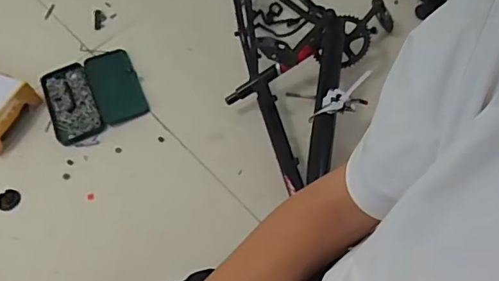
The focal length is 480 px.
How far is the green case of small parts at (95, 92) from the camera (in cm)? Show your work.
Edges: (49, 113), (138, 78)
Actual size ≈ 26.4 cm
Apparent size = √((138 - 49)² + (113 - 78)²) = 96 px
Depth = focal length × actual size / apparent size = 480 × 26.4 / 96 = 132.0 cm
